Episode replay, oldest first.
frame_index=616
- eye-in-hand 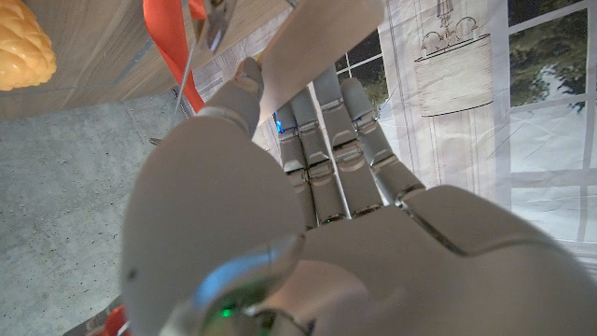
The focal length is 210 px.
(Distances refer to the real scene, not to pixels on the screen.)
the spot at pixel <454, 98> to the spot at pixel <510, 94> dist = 7.9 cm
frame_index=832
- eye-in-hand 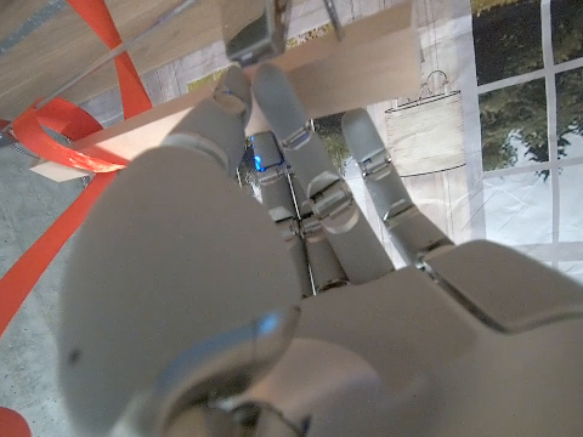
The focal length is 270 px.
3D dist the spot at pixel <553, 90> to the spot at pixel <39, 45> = 79.0 cm
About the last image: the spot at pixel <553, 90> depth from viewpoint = 40.5 cm
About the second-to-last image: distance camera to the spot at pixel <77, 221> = 66.9 cm
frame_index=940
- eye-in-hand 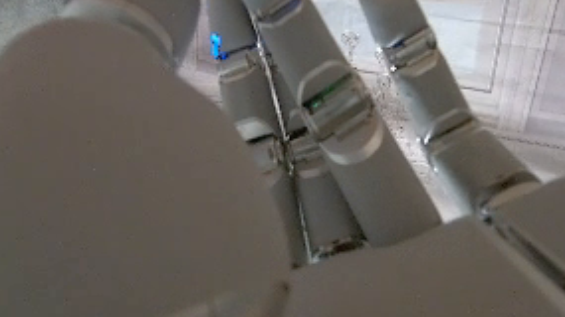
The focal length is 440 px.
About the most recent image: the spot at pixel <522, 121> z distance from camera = 61.4 cm
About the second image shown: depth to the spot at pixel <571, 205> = 42.2 cm
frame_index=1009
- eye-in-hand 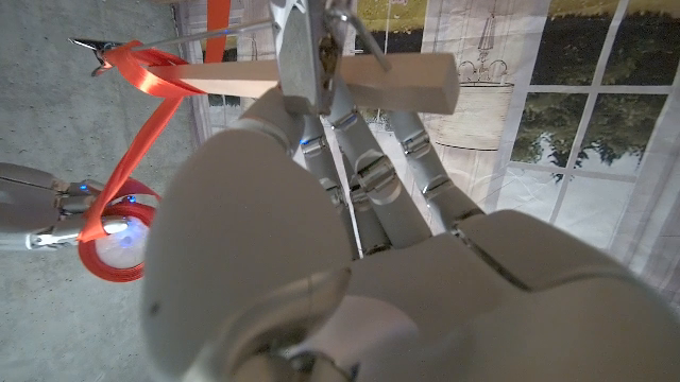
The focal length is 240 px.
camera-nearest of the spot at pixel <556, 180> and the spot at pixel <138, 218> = the spot at pixel <138, 218>
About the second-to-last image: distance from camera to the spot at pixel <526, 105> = 59.9 cm
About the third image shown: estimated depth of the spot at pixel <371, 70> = 68.1 cm
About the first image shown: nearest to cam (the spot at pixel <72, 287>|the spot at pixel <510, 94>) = the spot at pixel <510, 94>
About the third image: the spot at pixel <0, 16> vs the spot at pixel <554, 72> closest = the spot at pixel <554, 72>
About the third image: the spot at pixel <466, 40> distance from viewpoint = 58.9 cm
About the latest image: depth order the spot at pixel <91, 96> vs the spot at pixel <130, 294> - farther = the spot at pixel <130, 294>
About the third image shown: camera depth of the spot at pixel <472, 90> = 62.2 cm
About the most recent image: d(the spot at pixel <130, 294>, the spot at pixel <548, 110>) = 129.4 cm
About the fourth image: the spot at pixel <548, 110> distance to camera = 40.8 cm
